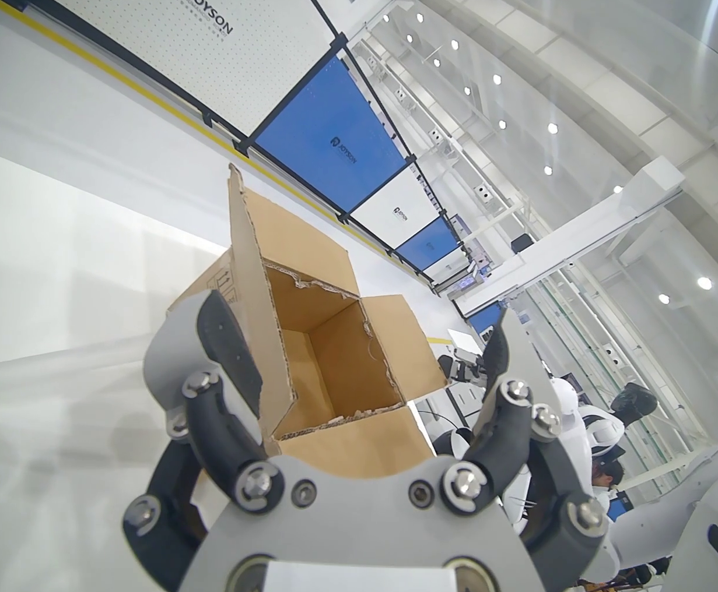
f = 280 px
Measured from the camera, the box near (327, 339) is 628 millimetres away.
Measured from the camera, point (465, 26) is 5486 millimetres away.
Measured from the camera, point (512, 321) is 108 millimetres away.
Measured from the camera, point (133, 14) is 1416 millimetres away.
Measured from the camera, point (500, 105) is 5751 millimetres away.
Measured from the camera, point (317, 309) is 573 millimetres away.
